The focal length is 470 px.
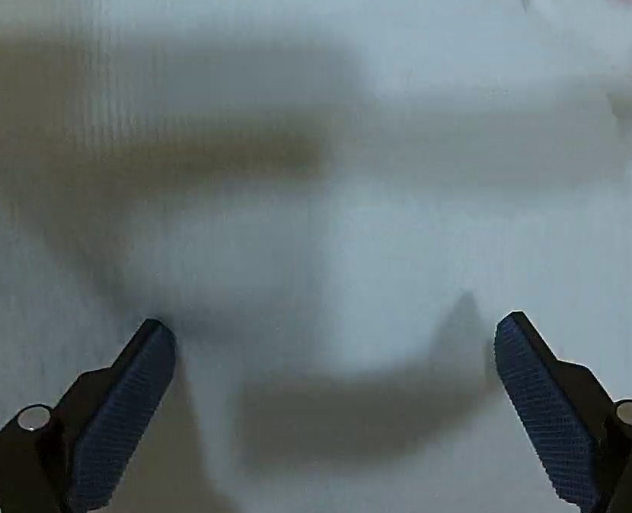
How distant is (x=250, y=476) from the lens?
0.138m

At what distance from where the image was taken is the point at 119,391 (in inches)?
3.52

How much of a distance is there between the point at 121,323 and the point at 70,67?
69 millimetres

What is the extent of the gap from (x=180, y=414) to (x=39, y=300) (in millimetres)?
50

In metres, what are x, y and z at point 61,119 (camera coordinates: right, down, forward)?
(-0.066, -0.034, 0.105)

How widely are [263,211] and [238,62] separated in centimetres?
4.4

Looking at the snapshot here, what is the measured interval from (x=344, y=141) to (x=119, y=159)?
2.70 inches

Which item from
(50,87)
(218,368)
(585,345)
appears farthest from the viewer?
(585,345)

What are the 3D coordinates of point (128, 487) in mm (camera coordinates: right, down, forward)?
(-55, 70, 120)

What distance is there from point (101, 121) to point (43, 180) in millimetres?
22

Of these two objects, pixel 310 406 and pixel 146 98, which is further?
pixel 310 406

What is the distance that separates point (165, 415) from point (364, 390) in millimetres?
66

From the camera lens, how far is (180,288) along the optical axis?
0.125 metres

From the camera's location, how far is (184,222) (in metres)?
0.124

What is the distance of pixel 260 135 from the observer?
0.432 ft

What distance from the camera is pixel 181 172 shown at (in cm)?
12.2

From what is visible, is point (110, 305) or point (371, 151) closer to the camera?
point (110, 305)

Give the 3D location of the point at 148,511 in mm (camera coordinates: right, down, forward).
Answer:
(-51, 79, 122)

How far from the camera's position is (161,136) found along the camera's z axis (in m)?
0.119

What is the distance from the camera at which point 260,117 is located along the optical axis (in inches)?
5.15

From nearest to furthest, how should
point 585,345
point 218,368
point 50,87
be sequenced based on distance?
point 50,87, point 218,368, point 585,345

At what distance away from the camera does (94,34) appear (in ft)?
0.349

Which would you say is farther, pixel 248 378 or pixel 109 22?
pixel 248 378
